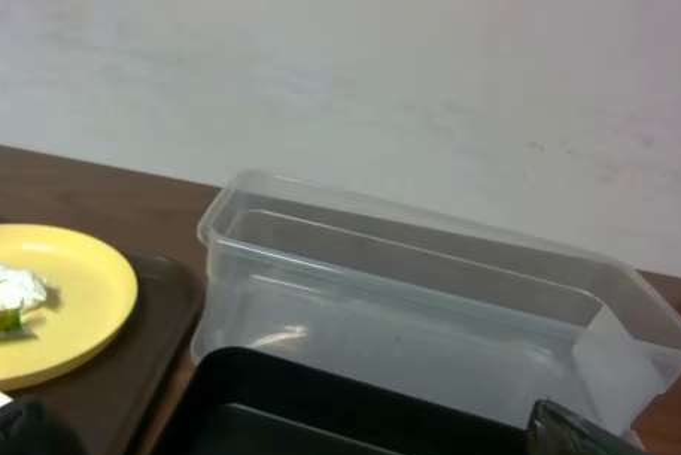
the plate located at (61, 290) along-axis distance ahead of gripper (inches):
10.3
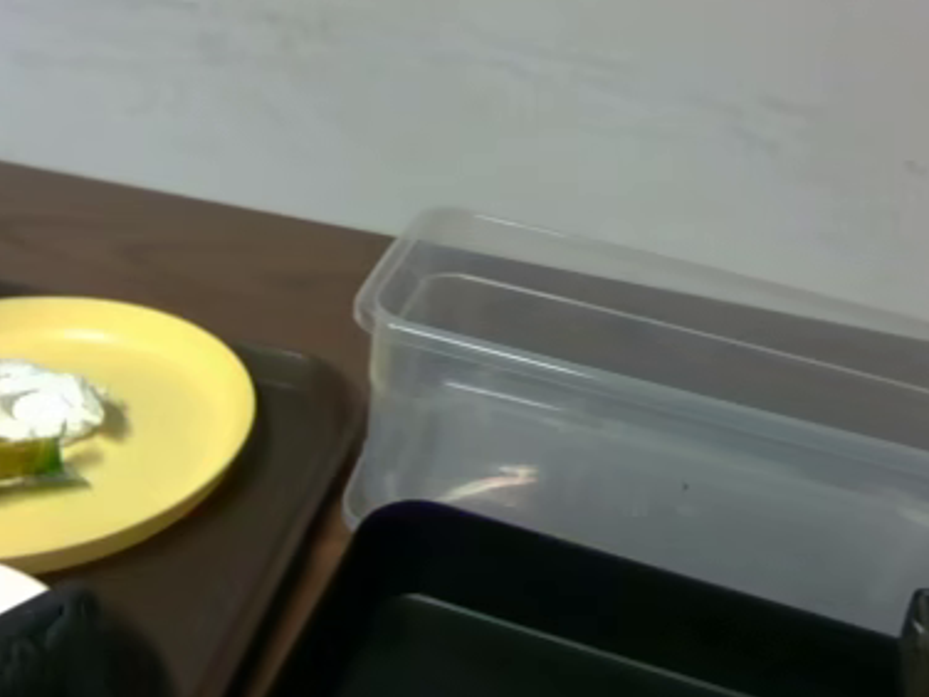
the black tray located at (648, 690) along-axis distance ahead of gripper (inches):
5.8
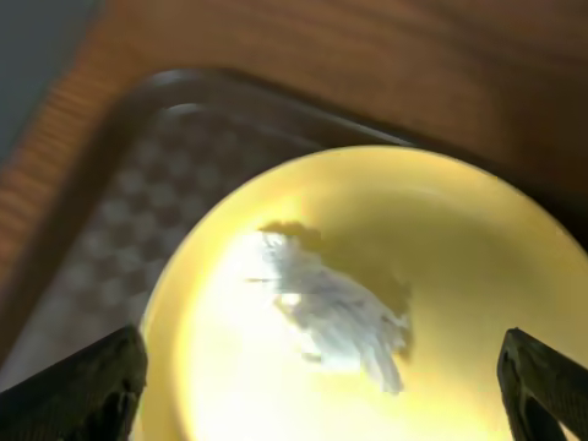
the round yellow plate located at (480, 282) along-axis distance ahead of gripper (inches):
2.5
